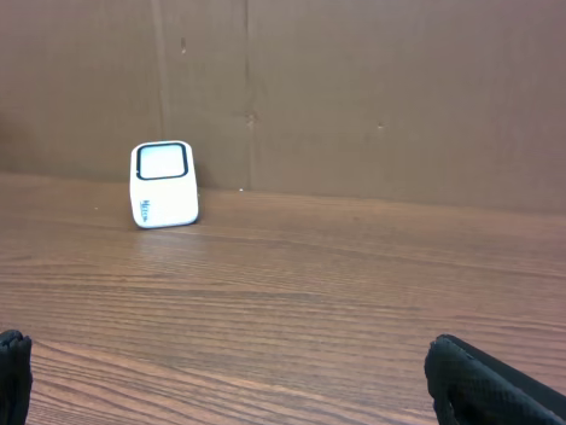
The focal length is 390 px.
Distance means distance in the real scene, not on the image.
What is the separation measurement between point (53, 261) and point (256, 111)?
353 millimetres

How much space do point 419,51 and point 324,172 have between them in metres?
0.209

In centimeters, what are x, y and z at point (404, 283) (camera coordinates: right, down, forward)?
(12.8, 7.5, 43.4)

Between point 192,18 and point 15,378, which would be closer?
point 15,378

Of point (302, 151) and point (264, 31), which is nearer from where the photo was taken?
point (264, 31)

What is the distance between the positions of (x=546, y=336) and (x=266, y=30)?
0.478 m

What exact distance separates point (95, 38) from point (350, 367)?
59.5 cm

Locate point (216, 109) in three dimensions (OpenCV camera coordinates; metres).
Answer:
(-0.105, -0.162, 0.606)

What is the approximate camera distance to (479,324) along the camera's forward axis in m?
0.380

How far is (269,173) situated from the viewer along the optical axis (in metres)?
0.638

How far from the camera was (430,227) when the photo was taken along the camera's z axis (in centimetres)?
55.0

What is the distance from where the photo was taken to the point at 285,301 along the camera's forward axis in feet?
1.308

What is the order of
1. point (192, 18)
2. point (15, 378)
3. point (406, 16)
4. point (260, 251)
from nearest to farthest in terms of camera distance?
point (15, 378) < point (260, 251) < point (406, 16) < point (192, 18)

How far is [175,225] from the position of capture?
1.756ft

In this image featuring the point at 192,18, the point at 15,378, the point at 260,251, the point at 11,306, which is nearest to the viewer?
the point at 15,378

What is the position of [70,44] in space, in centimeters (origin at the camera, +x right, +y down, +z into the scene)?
(-34.5, -27.4, 59.7)

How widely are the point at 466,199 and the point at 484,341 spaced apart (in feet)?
0.963

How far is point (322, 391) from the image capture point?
304 mm

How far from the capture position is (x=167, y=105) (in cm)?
61.6

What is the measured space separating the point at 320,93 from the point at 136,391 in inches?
17.73

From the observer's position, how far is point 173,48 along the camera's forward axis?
1.891 ft

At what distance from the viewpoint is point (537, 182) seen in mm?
580

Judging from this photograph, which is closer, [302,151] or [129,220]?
[129,220]
